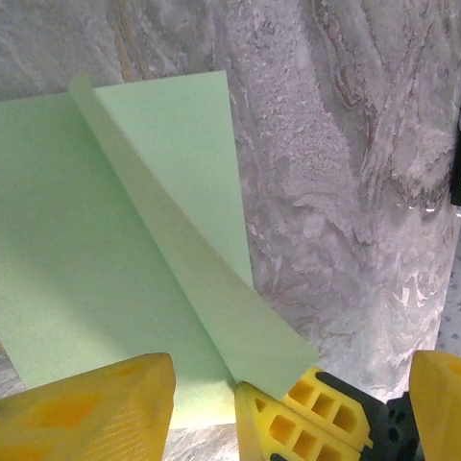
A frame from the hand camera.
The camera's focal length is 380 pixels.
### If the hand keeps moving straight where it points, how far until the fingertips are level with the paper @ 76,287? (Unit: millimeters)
28mm

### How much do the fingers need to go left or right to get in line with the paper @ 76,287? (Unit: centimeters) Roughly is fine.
7cm to the left

